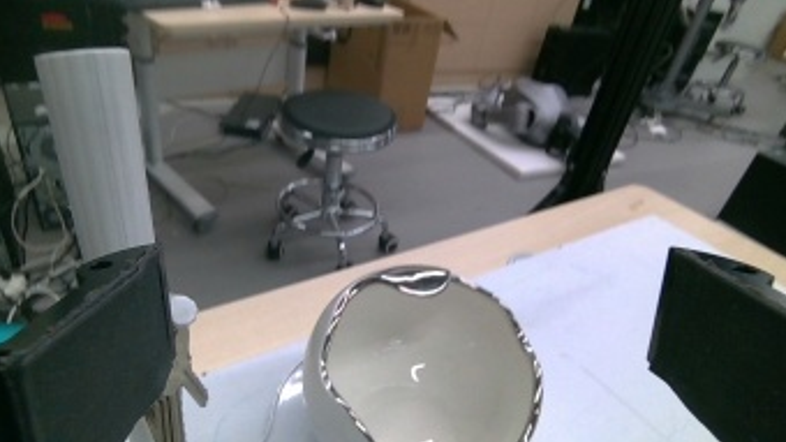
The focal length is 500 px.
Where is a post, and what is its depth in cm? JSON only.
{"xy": [102, 158], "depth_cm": 12.2}
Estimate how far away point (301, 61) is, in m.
1.935
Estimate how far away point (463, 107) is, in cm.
278.3
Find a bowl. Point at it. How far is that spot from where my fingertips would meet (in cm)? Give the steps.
Where the fingertips would meet: pixel (403, 271), depth ≈ 11.4 cm
Bowl: pixel (426, 382), depth ≈ 33.7 cm
Forward = object depth - fingertip depth = 33.7 - 11.4 = 22.3 cm
Right of the fingertips ≈ 3.4 cm
Down from the fingertips ≈ 9.0 cm
Straight-line distance = √(forward² + right² + down²) = √(22.3² + 3.4² + 9.0²) = 24.3 cm
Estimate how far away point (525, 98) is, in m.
2.332
